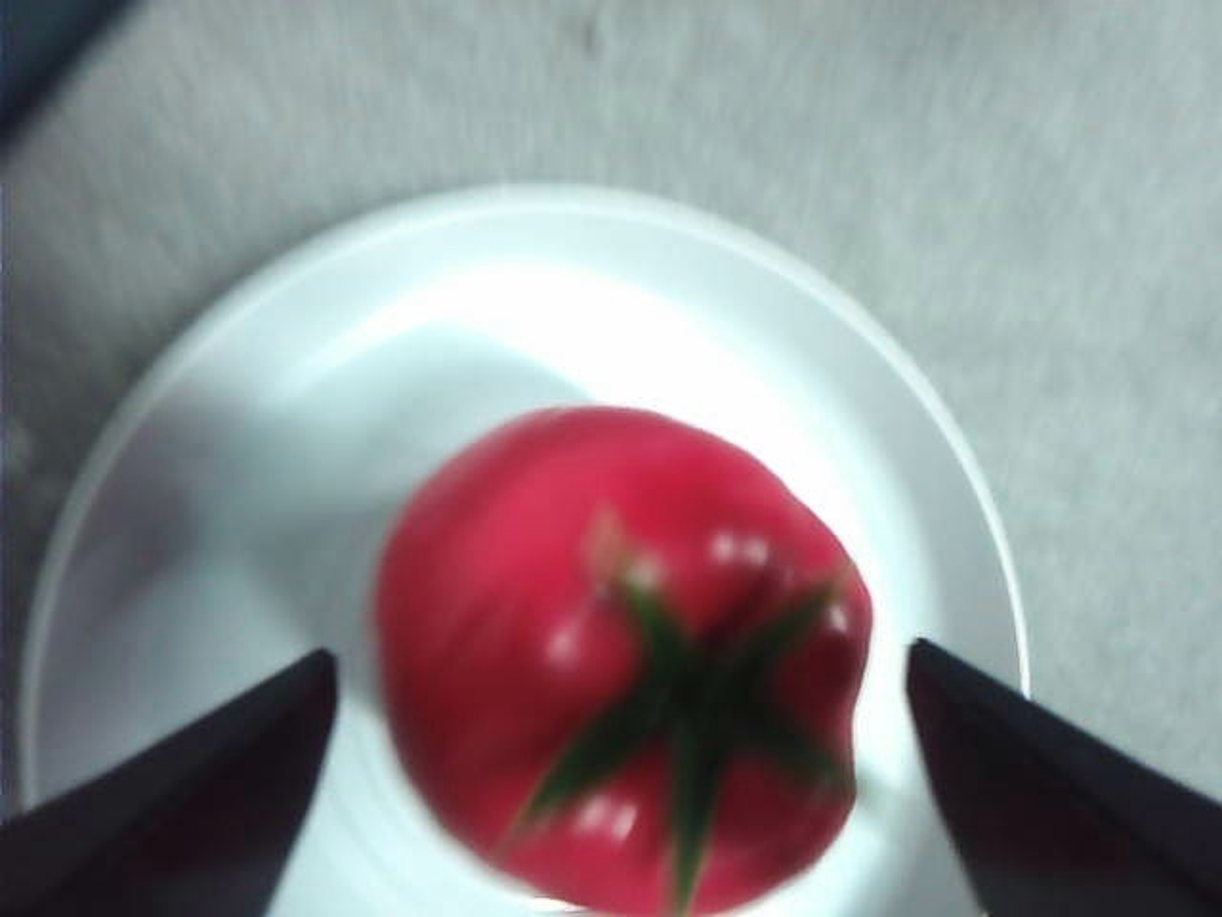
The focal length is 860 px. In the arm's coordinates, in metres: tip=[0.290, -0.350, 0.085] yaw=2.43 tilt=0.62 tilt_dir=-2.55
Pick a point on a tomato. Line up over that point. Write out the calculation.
Tomato: pixel (623, 658)
Going straight down, the gripper lands at: (632, 667)
Offset right in the picture ≈ -0.003 m
Offset up in the picture ≈ 0.001 m
Picture right, in the arm's axes = (cos(yaw), sin(yaw)) = (cos(2.43), sin(2.43)) = (-0.757, 0.653)
Picture up, in the arm's axes = (-sin(yaw), cos(yaw)) = (-0.653, -0.757)
Move = offset right * picture right + offset up * picture up = -0.003 * (-0.757, 0.653) + 0.001 * (-0.653, -0.757) = (0.002, -0.003) m
Target = tip + move = (0.290, -0.350) + (0.002, -0.003) = (0.292, -0.353) m
Length of the move = sqrt(0.002^2 + (-0.003)^2) = 0.004 m
Lined up already (within 0.02 m)? 0.004 < 0.02, so yes
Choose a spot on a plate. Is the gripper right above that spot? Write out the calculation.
Plate: pixel (251, 480)
Going straight down, the gripper lands at: (632, 667)
Offset right in the picture ≈ -0.065 m
Offset up in the picture ≈ 0.035 m
Picture right, in the arm's axes = (cos(yaw), sin(yaw)) = (cos(2.43), sin(2.43)) = (-0.757, 0.653)
Picture up, in the arm's axes = (-sin(yaw), cos(yaw)) = (-0.653, -0.757)
Move = offset right * picture right + offset up * picture up = -0.065 * (-0.757, 0.653) + 0.035 * (-0.653, -0.757) = (0.026, -0.069) m
Target = tip + move = (0.290, -0.350) + (0.026, -0.069) = (0.316, -0.419) m
Length of the move = sqrt(0.026^2 + (-0.069)^2) = 0.074 m
Lined up (within 0.02 m)? 0.074 >= 0.02, so no
